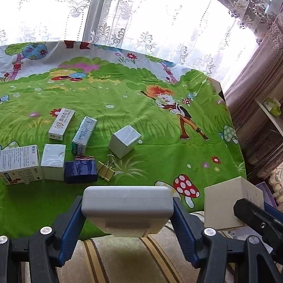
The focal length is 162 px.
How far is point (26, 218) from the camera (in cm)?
18.8
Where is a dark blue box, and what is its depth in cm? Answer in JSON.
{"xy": [80, 171], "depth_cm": 23.2}
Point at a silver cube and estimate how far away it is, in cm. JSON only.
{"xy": [124, 140], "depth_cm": 27.4}
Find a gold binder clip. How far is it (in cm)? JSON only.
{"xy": [106, 171], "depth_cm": 26.0}
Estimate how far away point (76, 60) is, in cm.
49.5
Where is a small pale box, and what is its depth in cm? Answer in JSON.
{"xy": [53, 161], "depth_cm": 20.8}
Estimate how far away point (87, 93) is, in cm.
40.0
